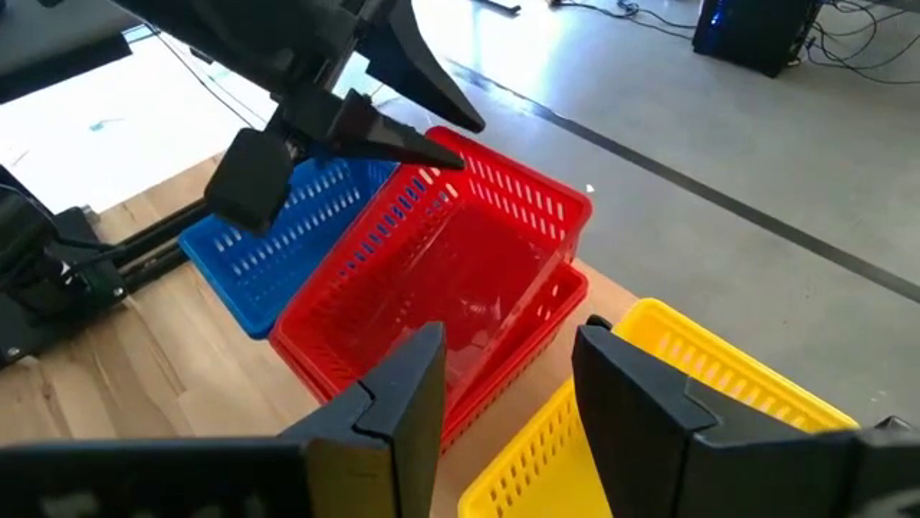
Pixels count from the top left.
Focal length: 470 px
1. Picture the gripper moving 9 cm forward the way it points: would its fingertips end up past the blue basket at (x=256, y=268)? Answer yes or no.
no
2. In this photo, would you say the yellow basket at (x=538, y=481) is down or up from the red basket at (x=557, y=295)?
down
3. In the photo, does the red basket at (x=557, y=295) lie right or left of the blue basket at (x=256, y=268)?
right
